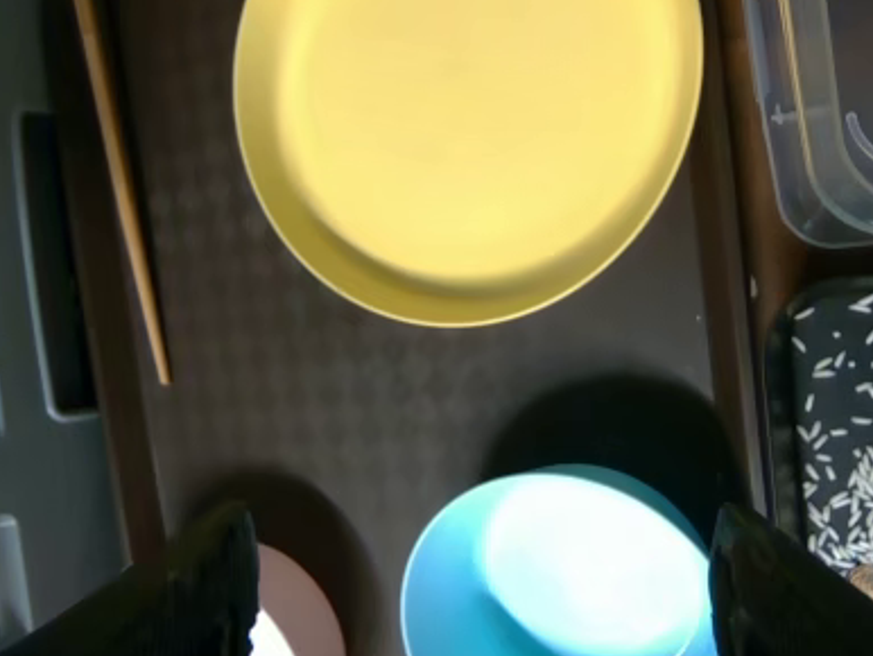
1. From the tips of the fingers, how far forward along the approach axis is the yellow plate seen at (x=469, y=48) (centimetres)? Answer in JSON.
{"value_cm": 22.5}
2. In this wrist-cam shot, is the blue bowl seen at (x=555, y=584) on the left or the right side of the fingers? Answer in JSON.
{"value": "right"}
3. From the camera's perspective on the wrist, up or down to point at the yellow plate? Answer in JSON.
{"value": "up"}
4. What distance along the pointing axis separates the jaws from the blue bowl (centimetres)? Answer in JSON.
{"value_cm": 14.7}
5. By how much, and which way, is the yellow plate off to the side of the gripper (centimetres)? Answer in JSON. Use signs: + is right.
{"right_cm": -0.4}
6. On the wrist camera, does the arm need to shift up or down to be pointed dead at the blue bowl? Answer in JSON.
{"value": "down"}
